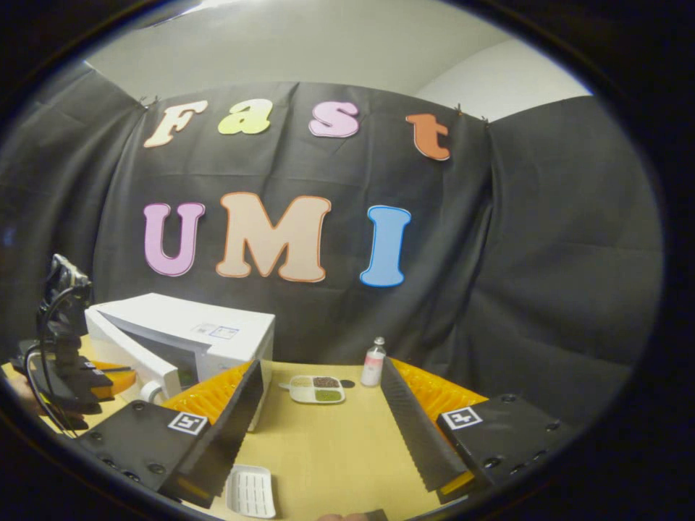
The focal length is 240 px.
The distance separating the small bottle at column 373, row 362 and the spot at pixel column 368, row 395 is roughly 12 cm.
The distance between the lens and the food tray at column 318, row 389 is 58 cm.
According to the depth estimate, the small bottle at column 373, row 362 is 64 cm from the camera.
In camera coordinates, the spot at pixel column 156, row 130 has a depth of 61 cm.
